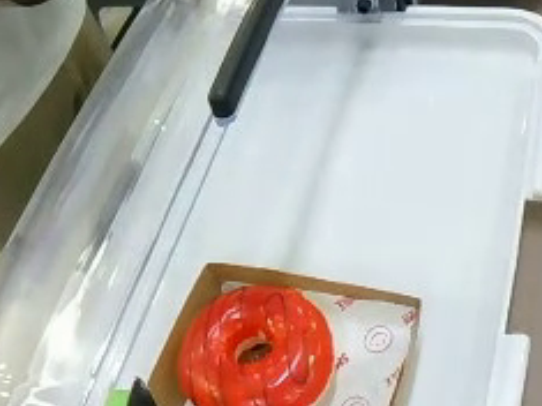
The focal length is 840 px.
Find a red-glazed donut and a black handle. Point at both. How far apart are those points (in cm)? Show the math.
Red-glazed donut: at (257, 363), depth ≈ 47.0 cm
Black handle: at (252, 35), depth ≈ 40.2 cm
Offset across the image ≈ 17.8 cm
Depth offset = 47.0 − 40.2 = 6.8 cm
Total distance = √(offset across the image² + depth offset²) = √(17.8² + 6.8²) = 19.1 cm
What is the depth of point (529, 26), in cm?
62.1
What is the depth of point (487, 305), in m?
0.495
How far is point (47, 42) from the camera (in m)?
0.844
